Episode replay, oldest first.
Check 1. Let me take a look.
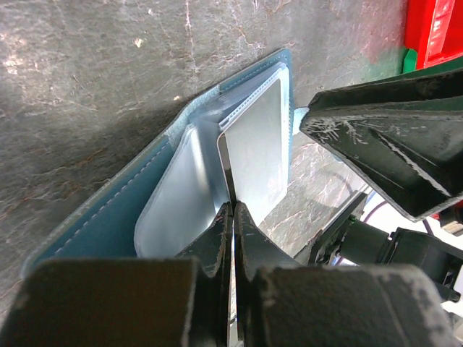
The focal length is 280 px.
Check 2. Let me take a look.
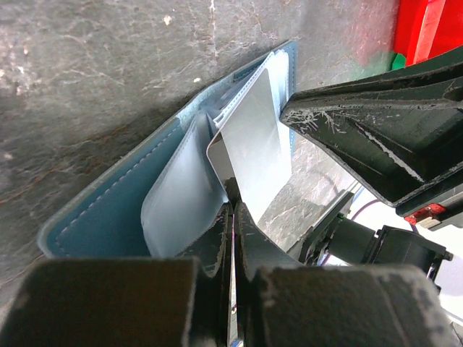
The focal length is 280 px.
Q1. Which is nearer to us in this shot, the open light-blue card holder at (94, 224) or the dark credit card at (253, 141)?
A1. open light-blue card holder

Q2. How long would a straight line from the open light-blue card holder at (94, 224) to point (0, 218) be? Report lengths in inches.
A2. 1.0

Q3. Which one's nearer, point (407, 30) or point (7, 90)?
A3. point (7, 90)

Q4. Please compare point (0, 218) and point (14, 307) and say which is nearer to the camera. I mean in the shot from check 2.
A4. point (14, 307)

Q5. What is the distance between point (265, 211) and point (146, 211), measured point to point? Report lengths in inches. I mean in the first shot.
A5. 3.6

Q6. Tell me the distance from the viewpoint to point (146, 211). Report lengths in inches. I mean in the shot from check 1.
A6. 4.4

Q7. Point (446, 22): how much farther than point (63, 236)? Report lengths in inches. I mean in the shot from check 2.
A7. 11.2

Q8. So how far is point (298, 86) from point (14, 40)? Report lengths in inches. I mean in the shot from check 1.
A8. 6.1

